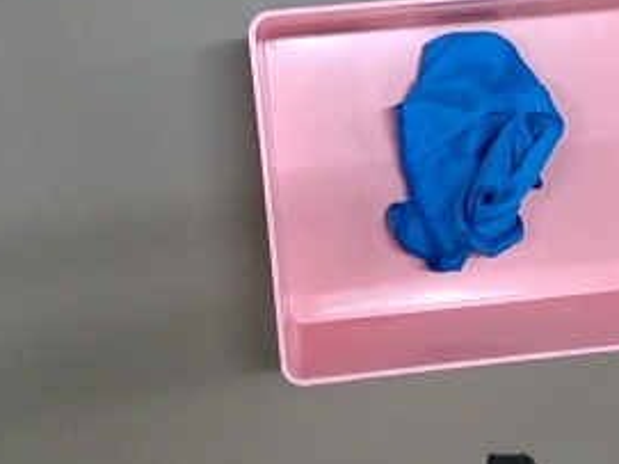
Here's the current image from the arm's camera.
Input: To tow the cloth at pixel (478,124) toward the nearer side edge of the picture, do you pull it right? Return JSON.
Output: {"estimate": "yes"}
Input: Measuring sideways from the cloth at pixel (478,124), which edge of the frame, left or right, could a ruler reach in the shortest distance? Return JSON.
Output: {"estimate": "right"}
